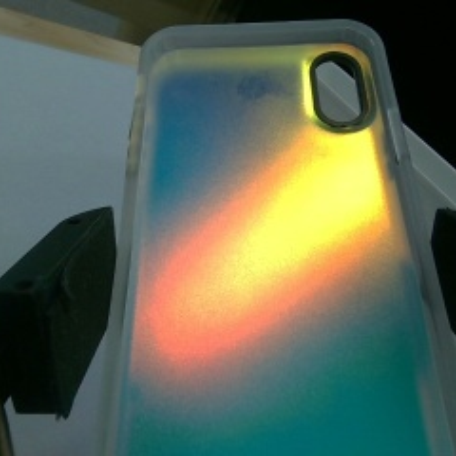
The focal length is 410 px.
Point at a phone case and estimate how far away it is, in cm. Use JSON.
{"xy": [276, 356], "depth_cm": 7.9}
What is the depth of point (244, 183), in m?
0.094
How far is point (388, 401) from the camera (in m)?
0.074
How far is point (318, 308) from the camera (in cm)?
8.3
